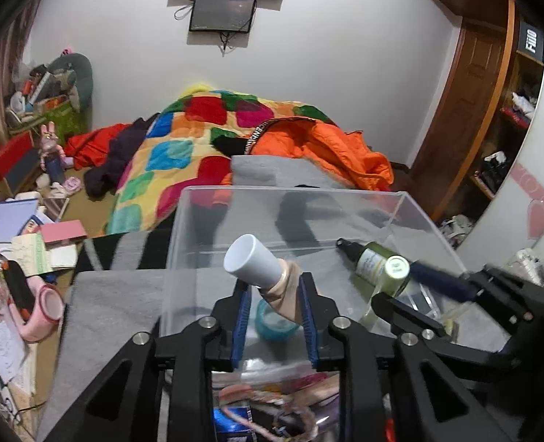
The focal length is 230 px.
farther from camera (the teal jar seen at (x=275, y=322) vs the colourful quilt seen at (x=189, y=141))	The colourful quilt.
the white cap seen at (x=264, y=271) depth (from camera)	10.2 cm.
the surface at (x=400, y=66) range from camera	137.5 cm.
the orange jacket seen at (x=335, y=148) vs the surface at (x=198, y=160) closest	The orange jacket seen at (x=335, y=148).
the surface at (x=93, y=213) depth estimate	57.4 cm.
